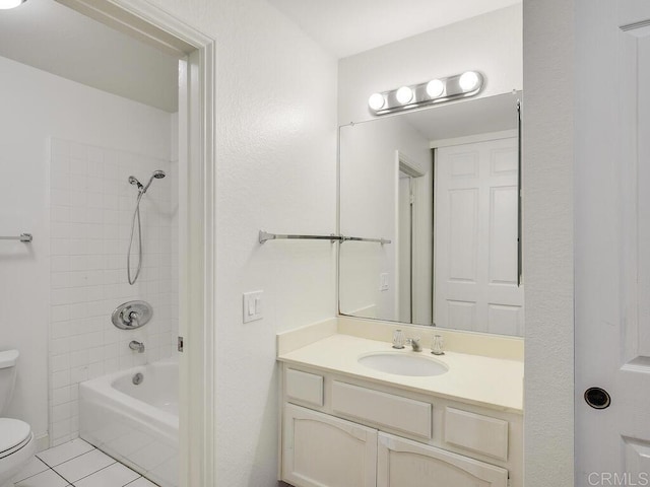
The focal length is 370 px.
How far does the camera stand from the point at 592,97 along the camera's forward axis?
38.0 inches

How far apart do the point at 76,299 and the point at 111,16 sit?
6.25ft

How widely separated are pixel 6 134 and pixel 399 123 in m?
2.22

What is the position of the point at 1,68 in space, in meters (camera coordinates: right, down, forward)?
(-1.83, -0.99, 2.08)

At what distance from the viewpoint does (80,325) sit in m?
2.40

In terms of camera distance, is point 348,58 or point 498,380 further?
point 348,58

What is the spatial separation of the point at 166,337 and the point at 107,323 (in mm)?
488

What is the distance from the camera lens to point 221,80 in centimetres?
141

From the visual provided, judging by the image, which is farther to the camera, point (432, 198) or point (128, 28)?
point (432, 198)

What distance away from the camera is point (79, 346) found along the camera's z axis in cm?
239

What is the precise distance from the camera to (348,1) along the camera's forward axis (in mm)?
1650

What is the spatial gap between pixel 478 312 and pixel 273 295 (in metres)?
0.98

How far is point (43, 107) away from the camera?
2.24 m

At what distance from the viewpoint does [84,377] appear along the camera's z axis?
7.89ft

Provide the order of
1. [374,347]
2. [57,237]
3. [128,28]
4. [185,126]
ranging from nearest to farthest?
[128,28] → [185,126] → [374,347] → [57,237]

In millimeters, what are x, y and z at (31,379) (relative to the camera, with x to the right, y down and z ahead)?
(-1748, 815, 2186)

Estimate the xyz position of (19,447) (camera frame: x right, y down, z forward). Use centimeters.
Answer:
(-135, 90, 162)

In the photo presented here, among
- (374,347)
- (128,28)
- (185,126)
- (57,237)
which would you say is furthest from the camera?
(57,237)

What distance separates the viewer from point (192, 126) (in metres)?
1.37

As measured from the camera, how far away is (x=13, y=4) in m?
1.40

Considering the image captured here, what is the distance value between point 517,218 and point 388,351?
87 cm

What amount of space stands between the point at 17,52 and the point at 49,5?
2.10ft
